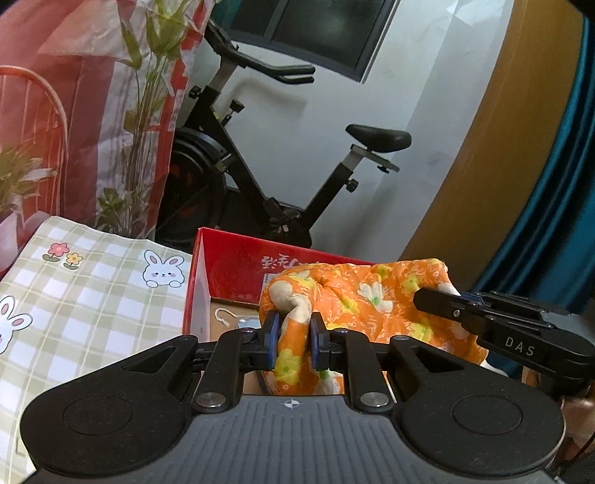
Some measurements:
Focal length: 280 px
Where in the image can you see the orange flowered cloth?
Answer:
(357,298)
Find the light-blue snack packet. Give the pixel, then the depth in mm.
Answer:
light-blue snack packet not found
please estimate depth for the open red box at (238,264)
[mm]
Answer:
379
